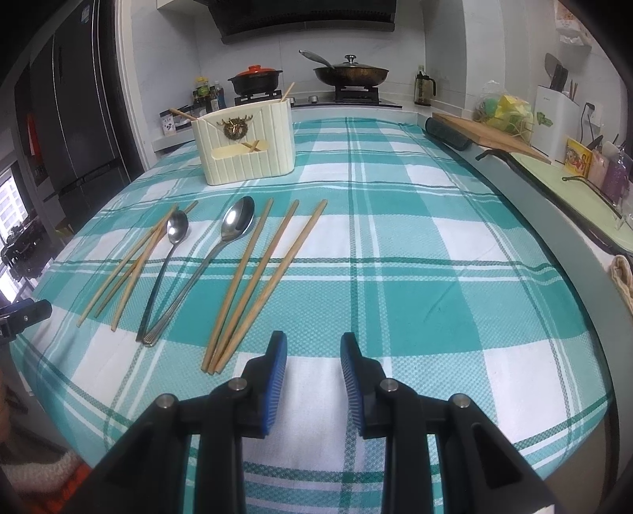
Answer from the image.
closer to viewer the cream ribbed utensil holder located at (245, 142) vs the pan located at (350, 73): the cream ribbed utensil holder
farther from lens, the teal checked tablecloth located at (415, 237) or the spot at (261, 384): the teal checked tablecloth located at (415, 237)
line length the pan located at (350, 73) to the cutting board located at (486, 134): 62 centimeters
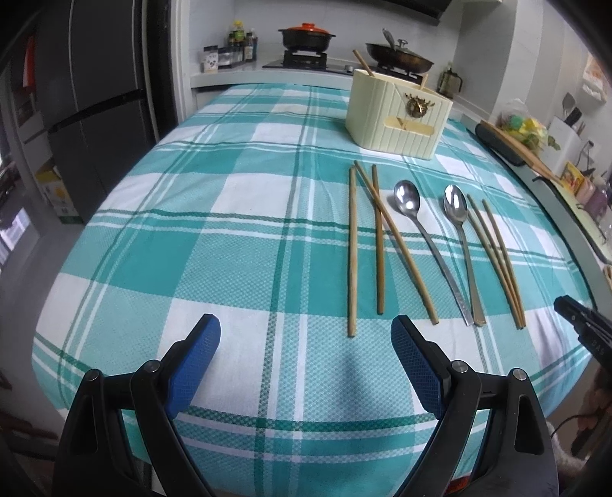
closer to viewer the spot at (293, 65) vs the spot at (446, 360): the spot at (446, 360)
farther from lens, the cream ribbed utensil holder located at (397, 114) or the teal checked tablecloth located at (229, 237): the cream ribbed utensil holder
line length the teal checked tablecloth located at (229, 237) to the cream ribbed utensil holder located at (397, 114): 31 centimeters
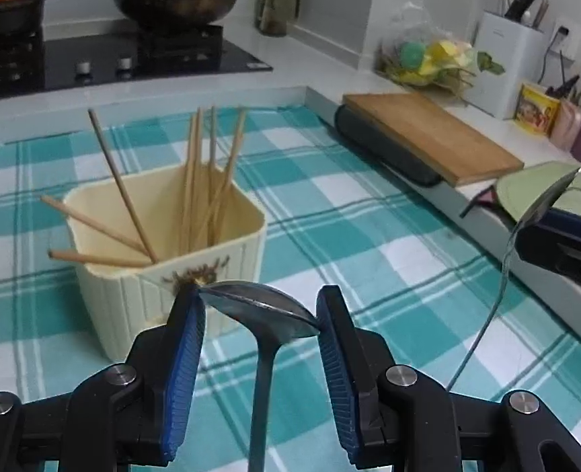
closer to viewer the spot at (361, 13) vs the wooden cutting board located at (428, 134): the wooden cutting board located at (428, 134)
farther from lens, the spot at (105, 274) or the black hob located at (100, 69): the black hob located at (100, 69)
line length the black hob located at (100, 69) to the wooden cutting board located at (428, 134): 68 centimeters
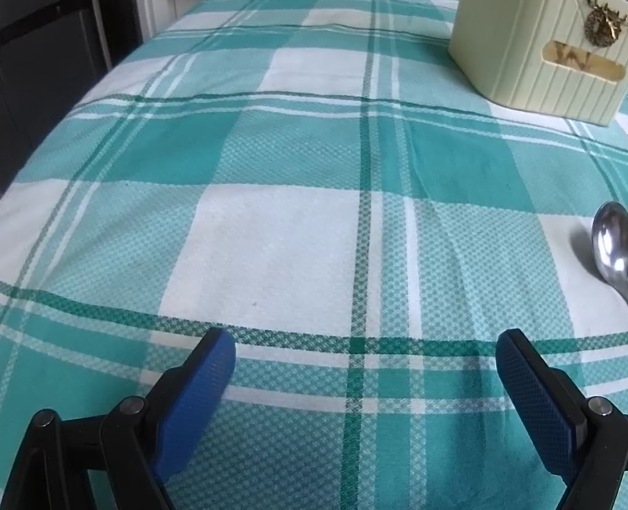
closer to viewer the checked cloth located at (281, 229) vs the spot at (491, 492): the spot at (491, 492)
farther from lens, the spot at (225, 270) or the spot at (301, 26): the spot at (301, 26)
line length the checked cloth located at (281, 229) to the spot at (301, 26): 29 centimeters
